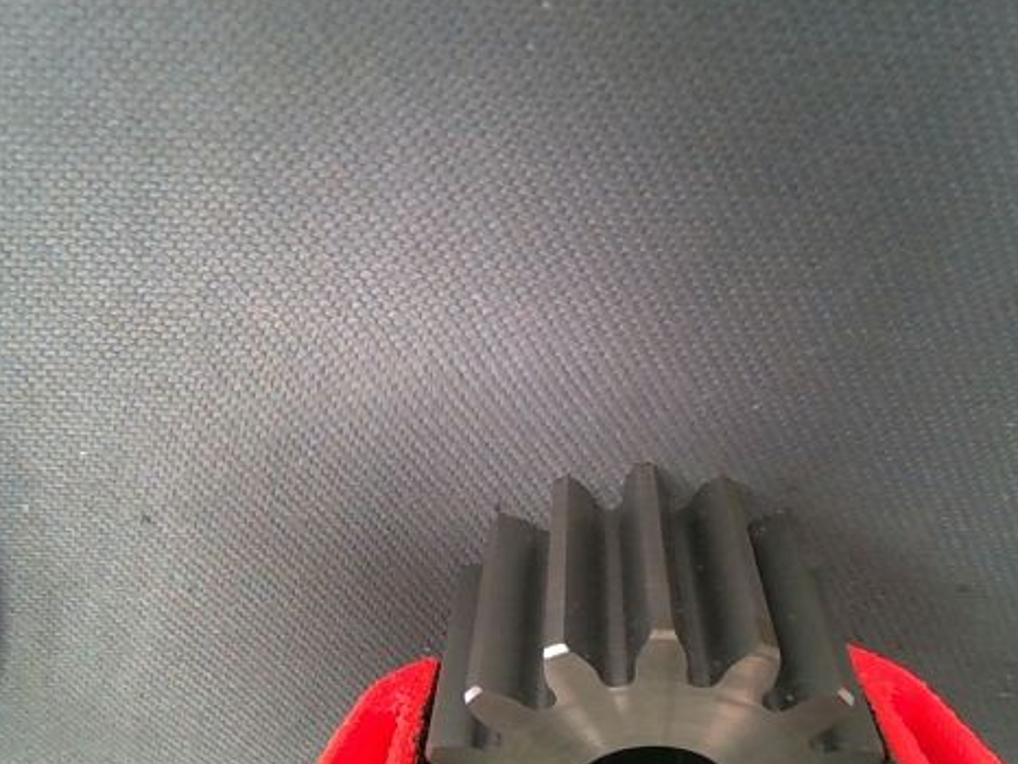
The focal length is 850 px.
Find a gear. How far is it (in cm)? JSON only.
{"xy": [652, 717], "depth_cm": 7.4}
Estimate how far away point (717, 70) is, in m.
0.066
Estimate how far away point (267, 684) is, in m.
0.102
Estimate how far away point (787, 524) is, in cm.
8.7
